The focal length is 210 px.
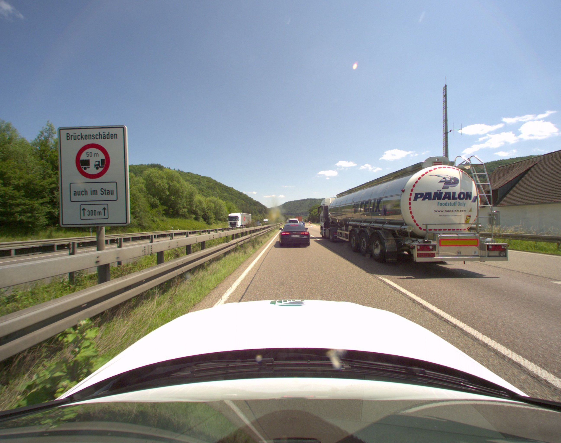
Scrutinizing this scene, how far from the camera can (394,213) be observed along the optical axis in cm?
678

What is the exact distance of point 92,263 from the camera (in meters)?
2.71

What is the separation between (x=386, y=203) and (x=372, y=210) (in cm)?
114

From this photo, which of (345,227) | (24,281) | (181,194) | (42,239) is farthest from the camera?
(181,194)

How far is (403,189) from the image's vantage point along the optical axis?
251 inches

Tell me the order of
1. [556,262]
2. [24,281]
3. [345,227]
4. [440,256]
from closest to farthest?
[24,281] → [440,256] → [556,262] → [345,227]

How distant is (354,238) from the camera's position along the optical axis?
10.2 metres

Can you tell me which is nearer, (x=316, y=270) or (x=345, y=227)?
(x=316, y=270)

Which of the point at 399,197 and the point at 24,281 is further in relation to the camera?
the point at 399,197

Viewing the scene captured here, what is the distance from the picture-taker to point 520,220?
55.2 ft

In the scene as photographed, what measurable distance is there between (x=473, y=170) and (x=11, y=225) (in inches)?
1344

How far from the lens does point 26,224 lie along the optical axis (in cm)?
1944

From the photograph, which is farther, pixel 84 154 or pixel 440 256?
pixel 440 256

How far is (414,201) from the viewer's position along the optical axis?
5.82 m

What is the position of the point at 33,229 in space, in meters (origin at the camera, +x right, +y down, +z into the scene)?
(-23.80, 0.86, 19.94)

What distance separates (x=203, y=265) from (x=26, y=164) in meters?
29.3

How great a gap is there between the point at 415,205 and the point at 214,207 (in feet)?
239

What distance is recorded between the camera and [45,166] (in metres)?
22.2

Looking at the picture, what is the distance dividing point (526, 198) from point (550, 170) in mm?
2805

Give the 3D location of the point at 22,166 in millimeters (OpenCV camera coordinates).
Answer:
(-25608, -5198, 20545)

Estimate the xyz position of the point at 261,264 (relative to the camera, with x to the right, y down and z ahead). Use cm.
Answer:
(-84, 159, 767)

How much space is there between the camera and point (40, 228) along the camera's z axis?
802 inches

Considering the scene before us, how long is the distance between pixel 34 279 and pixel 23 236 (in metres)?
27.7
